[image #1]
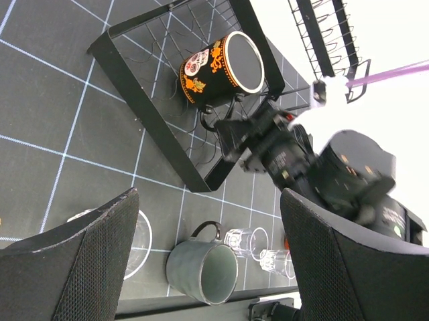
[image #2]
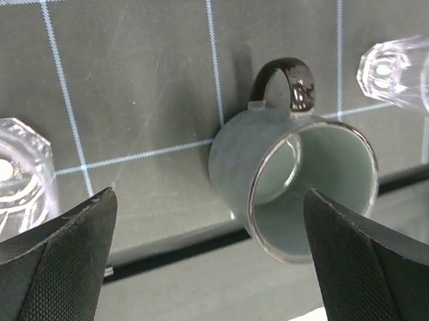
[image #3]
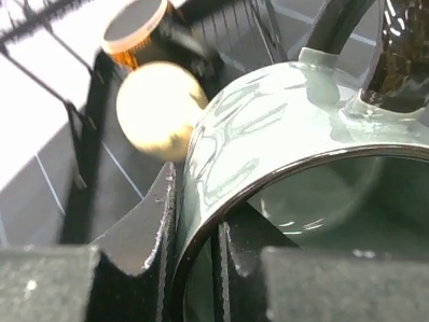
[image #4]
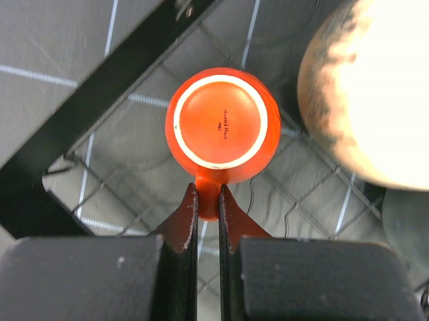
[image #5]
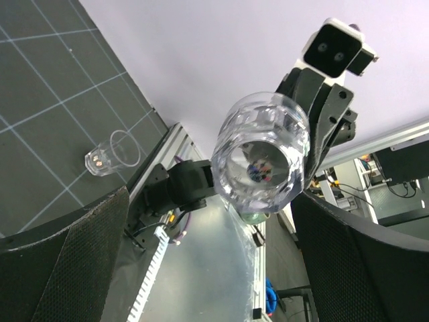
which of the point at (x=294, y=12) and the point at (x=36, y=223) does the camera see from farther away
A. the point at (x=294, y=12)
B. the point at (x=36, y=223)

A

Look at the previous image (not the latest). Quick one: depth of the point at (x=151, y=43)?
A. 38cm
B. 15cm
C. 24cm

B

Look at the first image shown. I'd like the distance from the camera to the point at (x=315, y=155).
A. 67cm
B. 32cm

B

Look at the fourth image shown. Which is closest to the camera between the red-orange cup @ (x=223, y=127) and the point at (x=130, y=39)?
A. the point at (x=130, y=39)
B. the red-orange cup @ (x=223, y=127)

B

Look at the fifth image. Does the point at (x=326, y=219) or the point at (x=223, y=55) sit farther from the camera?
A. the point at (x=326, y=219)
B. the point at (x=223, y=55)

B

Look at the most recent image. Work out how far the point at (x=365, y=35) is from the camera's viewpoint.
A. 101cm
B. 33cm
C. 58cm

C

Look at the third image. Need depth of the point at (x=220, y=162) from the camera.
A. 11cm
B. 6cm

A

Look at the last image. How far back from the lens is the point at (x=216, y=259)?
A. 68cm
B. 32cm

A

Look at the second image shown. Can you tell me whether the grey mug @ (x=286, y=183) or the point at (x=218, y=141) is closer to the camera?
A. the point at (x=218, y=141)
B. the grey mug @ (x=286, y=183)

A

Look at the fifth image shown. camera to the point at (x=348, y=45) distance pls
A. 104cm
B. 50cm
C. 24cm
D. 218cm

C

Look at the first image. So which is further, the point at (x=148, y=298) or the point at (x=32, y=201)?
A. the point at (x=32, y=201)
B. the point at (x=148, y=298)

B

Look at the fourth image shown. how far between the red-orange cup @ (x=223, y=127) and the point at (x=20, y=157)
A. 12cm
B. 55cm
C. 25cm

A

